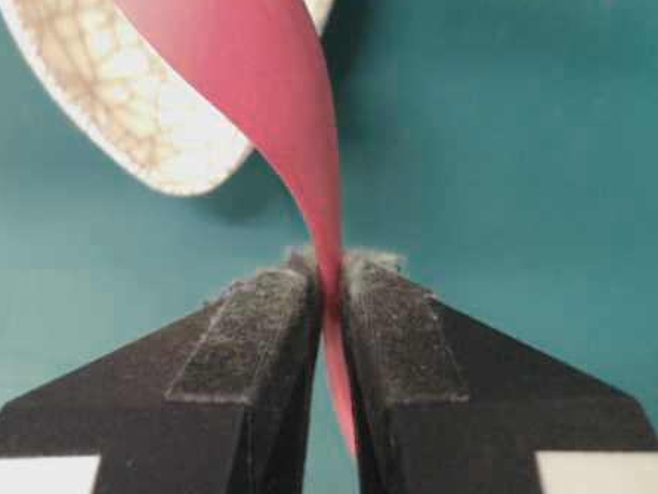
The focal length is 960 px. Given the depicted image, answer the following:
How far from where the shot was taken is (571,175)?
8.65 inches

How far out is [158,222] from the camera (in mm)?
199

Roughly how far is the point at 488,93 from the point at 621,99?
0.107ft

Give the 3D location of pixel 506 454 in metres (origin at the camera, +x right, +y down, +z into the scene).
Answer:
(0.015, 0.018, 0.081)

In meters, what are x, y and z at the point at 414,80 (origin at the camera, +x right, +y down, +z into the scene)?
(0.018, -0.036, 0.205)

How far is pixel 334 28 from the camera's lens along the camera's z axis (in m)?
0.198

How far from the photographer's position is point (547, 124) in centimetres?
21.5

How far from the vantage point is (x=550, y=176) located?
21.9 centimetres

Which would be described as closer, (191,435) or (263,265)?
(191,435)

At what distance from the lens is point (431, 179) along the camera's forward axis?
21.2cm

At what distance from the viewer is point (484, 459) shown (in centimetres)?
8.1

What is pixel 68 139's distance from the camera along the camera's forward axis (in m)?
0.191

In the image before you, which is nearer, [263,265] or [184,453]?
[184,453]

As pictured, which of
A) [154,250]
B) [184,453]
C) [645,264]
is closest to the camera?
[184,453]

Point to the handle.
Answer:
(320, 201)

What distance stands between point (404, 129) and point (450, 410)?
12.7 cm

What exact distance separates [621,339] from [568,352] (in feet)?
0.047

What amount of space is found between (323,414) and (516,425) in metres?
0.137
